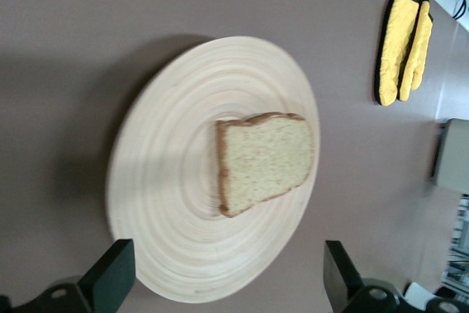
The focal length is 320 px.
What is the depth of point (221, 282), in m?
0.399
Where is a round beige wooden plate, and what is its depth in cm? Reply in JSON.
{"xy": [198, 254], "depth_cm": 37.4}
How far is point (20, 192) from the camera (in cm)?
24.9
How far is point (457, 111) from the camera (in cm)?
125.0
